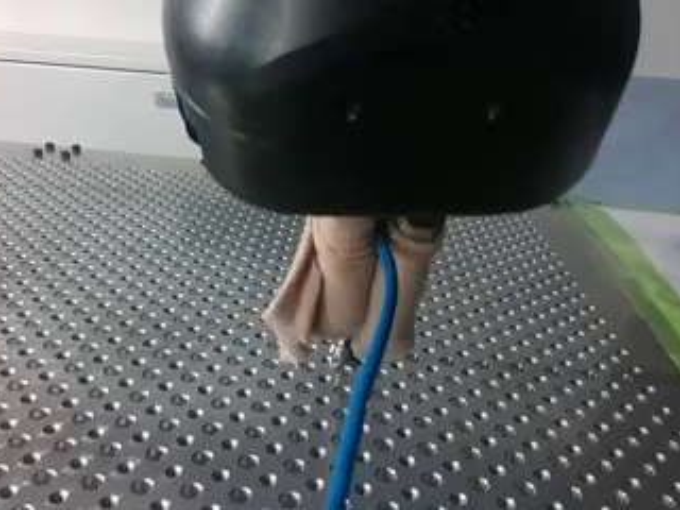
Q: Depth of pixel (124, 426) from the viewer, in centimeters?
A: Roughly 30.1 cm.
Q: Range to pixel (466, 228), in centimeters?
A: Roughly 59.5 cm.
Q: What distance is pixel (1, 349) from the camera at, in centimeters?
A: Roughly 34.5 cm.
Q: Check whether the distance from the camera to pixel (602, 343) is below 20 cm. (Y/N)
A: N.
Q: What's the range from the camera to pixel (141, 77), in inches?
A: Roughly 44.9 in.
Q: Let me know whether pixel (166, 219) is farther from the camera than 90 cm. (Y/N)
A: N.
